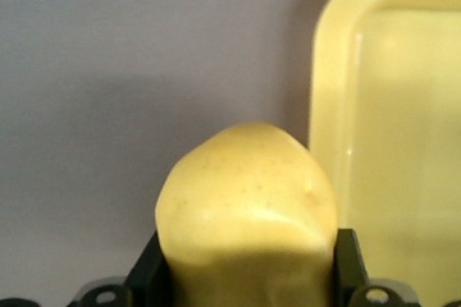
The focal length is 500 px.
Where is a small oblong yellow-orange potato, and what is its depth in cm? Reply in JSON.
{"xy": [247, 205], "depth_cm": 12.4}
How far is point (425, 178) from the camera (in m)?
0.259
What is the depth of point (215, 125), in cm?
25.5
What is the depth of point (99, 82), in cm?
24.9
